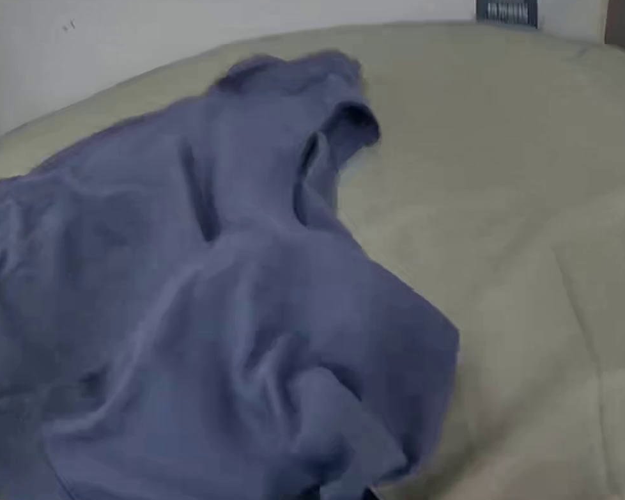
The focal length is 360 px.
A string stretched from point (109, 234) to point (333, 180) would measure seven inches.
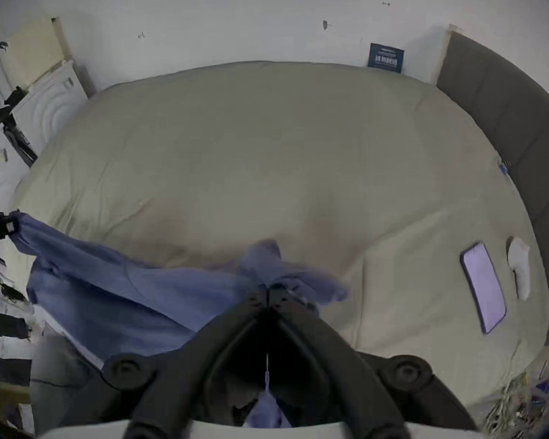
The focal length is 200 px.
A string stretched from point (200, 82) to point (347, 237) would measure thirty-one inches.
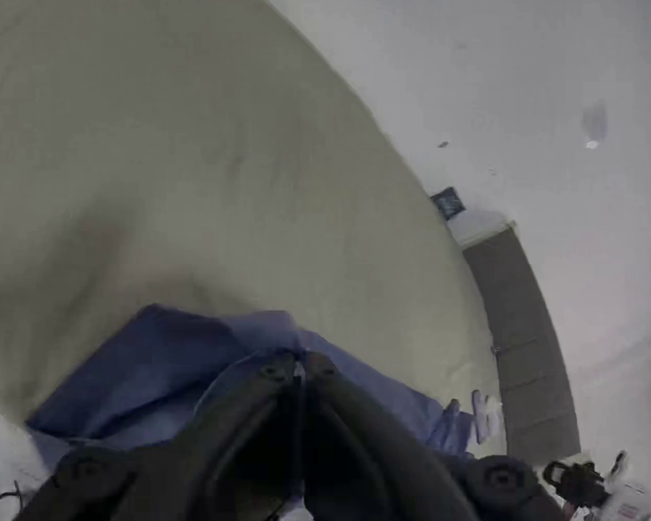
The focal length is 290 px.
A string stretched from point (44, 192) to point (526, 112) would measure fifty-eight inches.
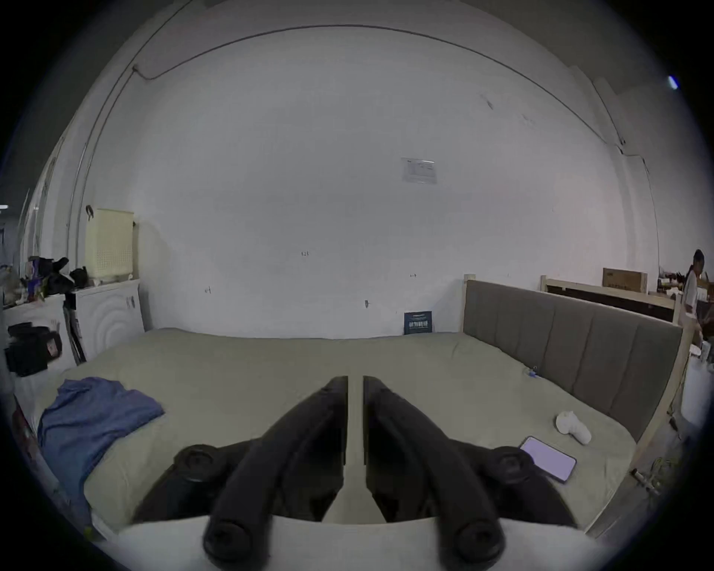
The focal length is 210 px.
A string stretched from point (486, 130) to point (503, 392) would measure sixty-five inches.
